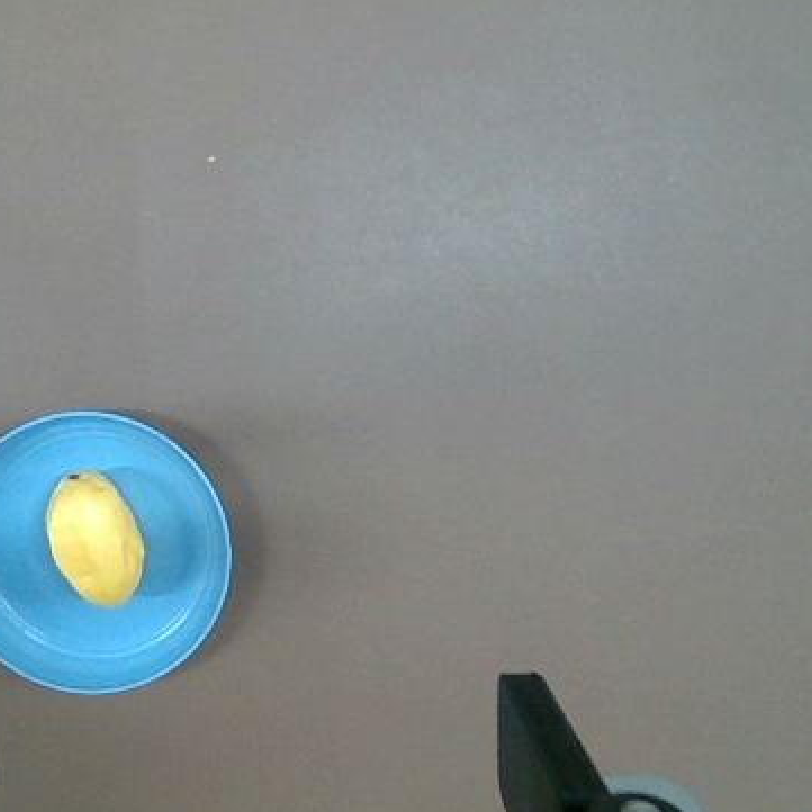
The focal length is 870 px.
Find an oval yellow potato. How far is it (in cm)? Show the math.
Location: (97, 545)
Endpoints: (64, 477), (125, 600)
Span in pixels = √((125 - 64)² + (600 - 477)²) = 137 px
Physical span ≈ 8.8 cm
Distance = focal length × physical span / span in pixels = 870 × 8.8 / 137 = 55.9 cm
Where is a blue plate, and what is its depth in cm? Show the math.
Location: (77, 646)
Endpoints: (88, 412), (88, 691)
Span in pixels = 691 - 412 = 279 px
Physical span ≈ 19.4 cm
Distance = focal length × physical span / span in pixels = 870 × 19.4 / 279 = 60.5 cm
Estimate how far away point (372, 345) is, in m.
0.599
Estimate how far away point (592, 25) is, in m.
0.579
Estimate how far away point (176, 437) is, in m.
0.607
